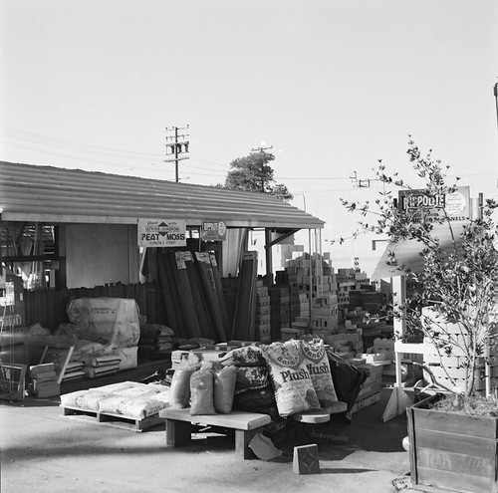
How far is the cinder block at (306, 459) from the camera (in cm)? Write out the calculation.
Edges: (306, 444), (306, 474)
Physical size ≈ 30.5 cm
Apparent size = 474 - 444 = 30 px
Focal length ≈ 660 px
Distance = focal length · physical size / apparent size = 660 · 30.5 / 30 = 671.0 cm
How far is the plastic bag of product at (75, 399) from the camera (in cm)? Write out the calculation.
Edges: (60, 396), (87, 392)
Physical size ≈ 37.9 cm
Apparent size = √((87 - 60)² + (396 - 392)²) = 27 px
Distance = focal length · physical size / apparent size = 660 · 37.9 / 27 = 926.4 cm
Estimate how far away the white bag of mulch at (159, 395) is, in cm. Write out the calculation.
Edges: (151, 396), (170, 396)
Physical size ≈ 26.5 cm
Apparent size = 170 - 151 = 19 px
Distance = focal length · physical size / apparent size = 660 · 26.5 / 19 = 920.5 cm
